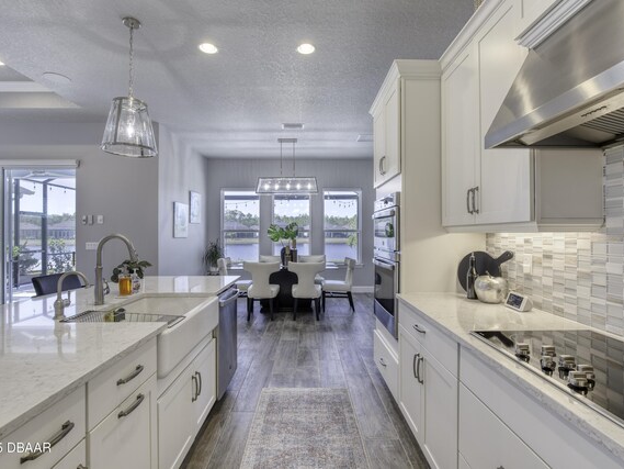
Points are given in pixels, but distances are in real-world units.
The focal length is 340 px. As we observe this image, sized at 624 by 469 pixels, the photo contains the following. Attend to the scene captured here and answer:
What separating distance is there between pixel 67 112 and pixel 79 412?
4670 millimetres

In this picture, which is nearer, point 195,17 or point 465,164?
point 465,164

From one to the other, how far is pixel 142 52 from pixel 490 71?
272 cm

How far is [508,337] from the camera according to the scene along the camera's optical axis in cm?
129

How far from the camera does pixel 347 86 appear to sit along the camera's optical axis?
138 inches

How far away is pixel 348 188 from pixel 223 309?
5.12 meters

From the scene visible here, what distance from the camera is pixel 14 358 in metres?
1.05

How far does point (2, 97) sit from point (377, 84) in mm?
4480

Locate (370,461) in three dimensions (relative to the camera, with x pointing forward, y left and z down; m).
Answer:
(1.89, -0.33, 1.28)

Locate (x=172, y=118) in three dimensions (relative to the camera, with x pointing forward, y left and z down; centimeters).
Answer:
(449, 186, -155)

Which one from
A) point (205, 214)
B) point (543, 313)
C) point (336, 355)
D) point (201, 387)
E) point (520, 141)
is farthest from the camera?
point (205, 214)

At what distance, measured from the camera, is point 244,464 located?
6.18ft

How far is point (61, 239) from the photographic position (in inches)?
191

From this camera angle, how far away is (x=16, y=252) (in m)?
4.70

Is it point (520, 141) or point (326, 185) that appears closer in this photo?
point (520, 141)

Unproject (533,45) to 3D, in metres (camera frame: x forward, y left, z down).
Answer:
(1.23, -0.81, -0.69)

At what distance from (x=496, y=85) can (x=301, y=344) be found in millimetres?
3188

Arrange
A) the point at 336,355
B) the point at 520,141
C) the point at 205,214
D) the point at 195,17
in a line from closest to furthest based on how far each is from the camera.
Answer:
the point at 520,141 → the point at 195,17 → the point at 336,355 → the point at 205,214

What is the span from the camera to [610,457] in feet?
2.28

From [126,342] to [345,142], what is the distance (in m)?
5.03

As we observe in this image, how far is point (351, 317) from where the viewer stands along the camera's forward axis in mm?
5052

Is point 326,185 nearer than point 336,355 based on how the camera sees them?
No

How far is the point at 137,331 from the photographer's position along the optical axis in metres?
1.35
